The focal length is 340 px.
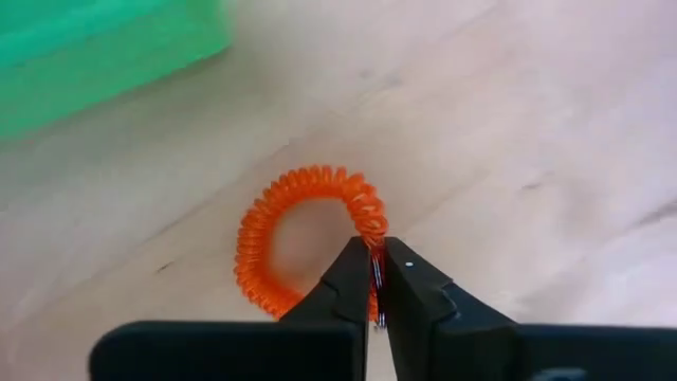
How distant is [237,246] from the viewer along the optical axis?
0.375 ft

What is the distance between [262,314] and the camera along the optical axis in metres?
0.12

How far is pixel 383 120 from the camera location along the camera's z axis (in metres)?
0.12

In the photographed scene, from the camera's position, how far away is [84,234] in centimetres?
11.3

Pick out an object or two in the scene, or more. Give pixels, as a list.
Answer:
- orange coil band (308, 238)

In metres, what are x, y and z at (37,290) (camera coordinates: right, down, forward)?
(-0.101, 0.032, 0.113)

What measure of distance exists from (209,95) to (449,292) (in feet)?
0.31

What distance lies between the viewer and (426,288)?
0.07 metres

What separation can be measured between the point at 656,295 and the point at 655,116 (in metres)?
0.07

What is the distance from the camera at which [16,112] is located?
4.27 inches

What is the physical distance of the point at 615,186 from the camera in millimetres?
125

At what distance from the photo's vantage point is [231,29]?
0.11 meters

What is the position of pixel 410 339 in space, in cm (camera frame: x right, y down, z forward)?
(1.5, 3.0, 7.1)

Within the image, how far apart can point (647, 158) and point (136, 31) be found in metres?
0.18

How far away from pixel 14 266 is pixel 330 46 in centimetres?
12.7
